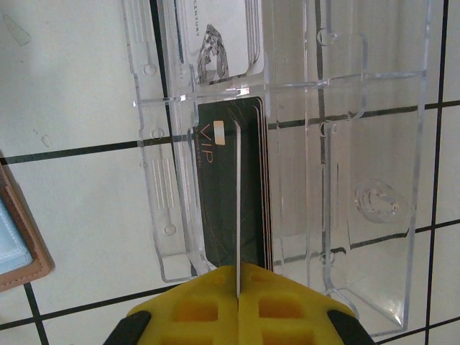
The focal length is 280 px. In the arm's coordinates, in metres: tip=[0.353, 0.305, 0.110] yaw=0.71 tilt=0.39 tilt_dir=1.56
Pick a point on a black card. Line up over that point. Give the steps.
Black card: pixel (215, 215)
Spot straight below the gripper: (207, 228)
Gap right in the picture ≈ 0.004 m
Gap up in the picture ≈ 0.007 m
Picture right, in the arm's axes = (cos(yaw), sin(yaw)) = (cos(0.71), sin(0.71)) = (0.758, 0.652)
Picture up, in the arm's axes = (-sin(yaw), cos(yaw)) = (-0.652, 0.758)
Move = gap right · picture right + gap up · picture up = 0.004 · (0.758, 0.652) + 0.007 · (-0.652, 0.758) = (-0.002, 0.008) m
New position = tip + move = (0.353, 0.305) + (-0.002, 0.008) = (0.351, 0.313) m
Distance to move = √((-0.002)² + 0.008²) = 0.008 m
Lined up already (within 0.02 m)? 0.008 < 0.02, so yes
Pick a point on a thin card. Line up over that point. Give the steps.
Thin card: pixel (236, 201)
Spot straight below the gripper: (207, 228)
Gap right in the picture ≈ 0.010 m
Gap up in the picture ≈ 0.018 m
Picture right, in the arm's axes = (cos(yaw), sin(yaw)) = (cos(0.71), sin(0.71)) = (0.758, 0.652)
Picture up, in the arm's axes = (-sin(yaw), cos(yaw)) = (-0.652, 0.758)
Move = gap right · picture right + gap up · picture up = 0.010 · (0.758, 0.652) + 0.018 · (-0.652, 0.758) = (-0.004, 0.020) m
New position = tip + move = (0.353, 0.305) + (-0.004, 0.020) = (0.349, 0.325) m
Distance to move = √((-0.004)² + 0.020²) = 0.02040 m
Lined up already (within 0.02 m)? 0.02040 ≥ 0.02, so no
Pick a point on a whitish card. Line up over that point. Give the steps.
Whitish card: pixel (215, 43)
Spot straight below the gripper: (207, 228)
Gap right in the picture ≈ 0.004 m
Gap up in the picture ≈ 0.083 m
Picture right, in the arm's axes = (cos(yaw), sin(yaw)) = (cos(0.71), sin(0.71)) = (0.758, 0.652)
Picture up, in the arm's axes = (-sin(yaw), cos(yaw)) = (-0.652, 0.758)
Move = gap right · picture right + gap up · picture up = 0.004 · (0.758, 0.652) + 0.083 · (-0.652, 0.758) = (-0.051, 0.066) m
New position = tip + move = (0.353, 0.305) + (-0.051, 0.066) = (0.302, 0.371) m
Distance to move = √((-0.051)² + 0.066²) = 0.083 m
Lined up already (within 0.02 m)? 0.083 ≥ 0.02, so no
